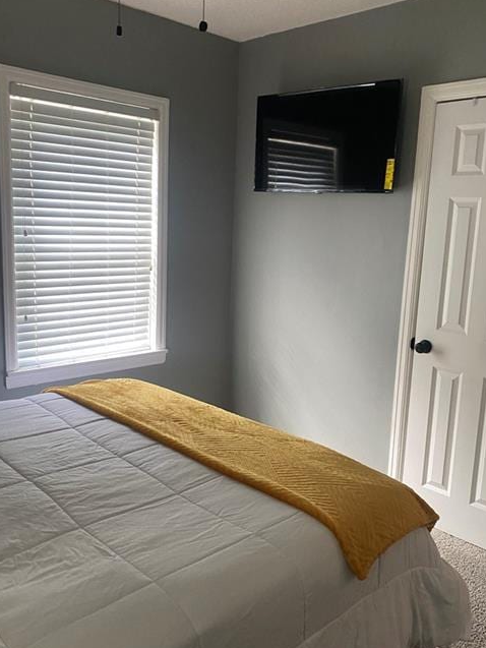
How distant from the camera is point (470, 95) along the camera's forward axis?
282cm

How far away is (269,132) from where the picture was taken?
11.8ft

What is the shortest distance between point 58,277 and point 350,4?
205 centimetres

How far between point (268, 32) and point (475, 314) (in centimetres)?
204

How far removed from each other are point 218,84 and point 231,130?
0.92 ft

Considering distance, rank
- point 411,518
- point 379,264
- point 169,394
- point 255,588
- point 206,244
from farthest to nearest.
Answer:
1. point 206,244
2. point 379,264
3. point 169,394
4. point 411,518
5. point 255,588

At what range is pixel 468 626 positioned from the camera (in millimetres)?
1851

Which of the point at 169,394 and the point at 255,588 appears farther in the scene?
the point at 169,394

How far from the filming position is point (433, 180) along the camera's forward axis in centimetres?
299

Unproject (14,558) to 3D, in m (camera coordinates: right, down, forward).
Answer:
(-0.53, 0.54, 1.38)

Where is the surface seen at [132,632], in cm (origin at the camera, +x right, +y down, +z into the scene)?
(-22, 60, 116)

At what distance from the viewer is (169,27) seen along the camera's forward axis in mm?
3425

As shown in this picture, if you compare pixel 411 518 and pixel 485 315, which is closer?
pixel 411 518

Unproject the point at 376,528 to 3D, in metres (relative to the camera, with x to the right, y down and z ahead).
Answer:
(0.37, 0.56, 1.65)

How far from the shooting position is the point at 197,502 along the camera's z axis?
5.47 feet

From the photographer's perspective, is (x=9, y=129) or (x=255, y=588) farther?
(x=9, y=129)

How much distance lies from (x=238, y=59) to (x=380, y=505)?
3037 mm

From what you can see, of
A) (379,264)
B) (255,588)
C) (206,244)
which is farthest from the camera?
(206,244)

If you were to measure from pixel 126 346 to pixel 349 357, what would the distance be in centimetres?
130

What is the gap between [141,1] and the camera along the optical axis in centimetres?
314

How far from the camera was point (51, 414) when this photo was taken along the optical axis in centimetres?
232

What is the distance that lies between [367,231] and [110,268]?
1441 millimetres

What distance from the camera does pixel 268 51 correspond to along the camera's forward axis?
3655 mm
